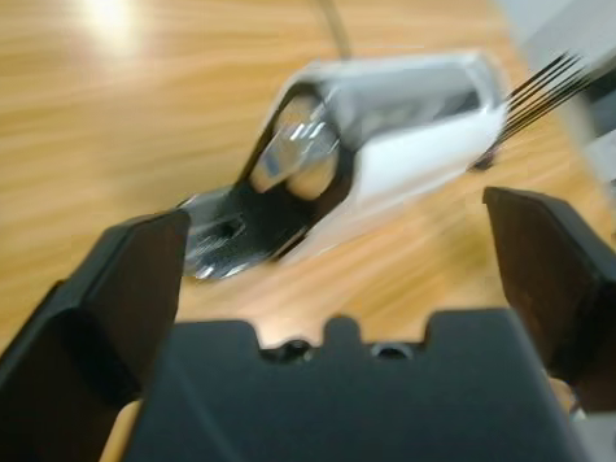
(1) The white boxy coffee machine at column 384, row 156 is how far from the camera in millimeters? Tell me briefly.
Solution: Depth: 256 mm.
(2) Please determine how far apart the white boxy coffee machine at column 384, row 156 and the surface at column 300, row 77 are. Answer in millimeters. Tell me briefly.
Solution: ~80 mm
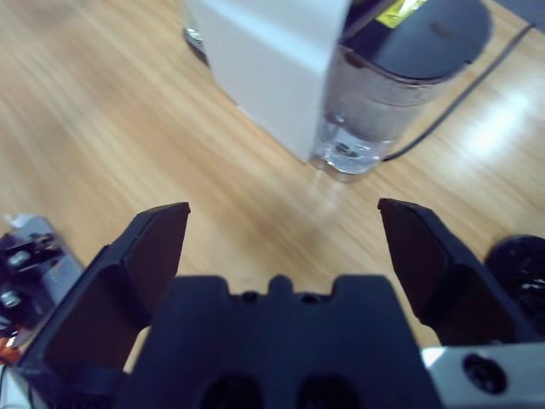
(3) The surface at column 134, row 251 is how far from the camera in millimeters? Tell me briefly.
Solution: Depth: 78 mm.
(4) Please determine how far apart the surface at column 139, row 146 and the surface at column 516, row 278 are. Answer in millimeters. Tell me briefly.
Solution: ~474 mm
